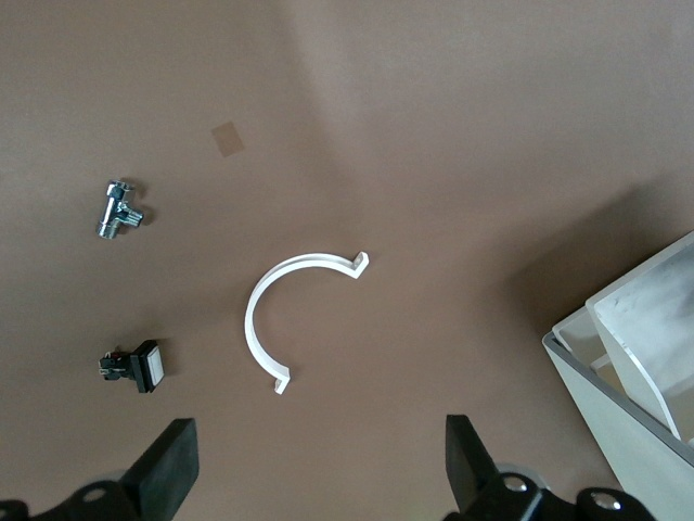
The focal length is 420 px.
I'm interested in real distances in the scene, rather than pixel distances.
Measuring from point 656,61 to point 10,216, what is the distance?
714mm

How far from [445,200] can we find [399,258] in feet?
0.281

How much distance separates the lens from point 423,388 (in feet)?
1.848

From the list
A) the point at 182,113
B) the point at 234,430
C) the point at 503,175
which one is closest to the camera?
the point at 182,113

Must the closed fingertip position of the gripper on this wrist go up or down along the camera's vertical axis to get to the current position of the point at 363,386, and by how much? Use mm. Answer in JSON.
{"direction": "down", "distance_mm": 96}

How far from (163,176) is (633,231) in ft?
1.875

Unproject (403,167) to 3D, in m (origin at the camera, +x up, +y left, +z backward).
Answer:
(0.108, -0.059, -0.466)

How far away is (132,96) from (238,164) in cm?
11.5

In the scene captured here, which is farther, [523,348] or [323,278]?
[523,348]

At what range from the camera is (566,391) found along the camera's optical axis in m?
0.606

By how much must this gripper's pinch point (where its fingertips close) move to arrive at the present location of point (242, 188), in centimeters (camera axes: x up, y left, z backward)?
(14.4, 10.4, -28.0)

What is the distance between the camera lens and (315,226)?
470mm

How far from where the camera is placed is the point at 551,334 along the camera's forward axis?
0.564 metres

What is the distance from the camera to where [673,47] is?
47.2cm

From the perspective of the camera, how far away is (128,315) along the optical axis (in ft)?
1.531

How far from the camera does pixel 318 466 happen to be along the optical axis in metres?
0.576

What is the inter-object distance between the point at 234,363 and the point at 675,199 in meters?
0.592

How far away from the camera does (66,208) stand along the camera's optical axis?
0.422m

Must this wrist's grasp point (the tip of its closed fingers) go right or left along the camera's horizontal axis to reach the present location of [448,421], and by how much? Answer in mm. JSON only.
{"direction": "right", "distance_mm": 45}

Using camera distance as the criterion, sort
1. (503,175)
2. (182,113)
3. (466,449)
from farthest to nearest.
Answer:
(503,175) > (182,113) > (466,449)

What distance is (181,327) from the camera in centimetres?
48.1

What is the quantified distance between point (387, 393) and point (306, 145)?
1.084 feet

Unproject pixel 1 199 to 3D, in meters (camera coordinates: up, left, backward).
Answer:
(0.065, 0.343, -0.410)

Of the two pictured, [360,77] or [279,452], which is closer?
[360,77]

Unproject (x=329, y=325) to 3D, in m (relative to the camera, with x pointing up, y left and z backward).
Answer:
(-0.073, 0.026, -0.511)

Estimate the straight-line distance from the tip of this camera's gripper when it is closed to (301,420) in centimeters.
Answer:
41.2

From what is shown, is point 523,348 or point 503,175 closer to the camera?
point 503,175
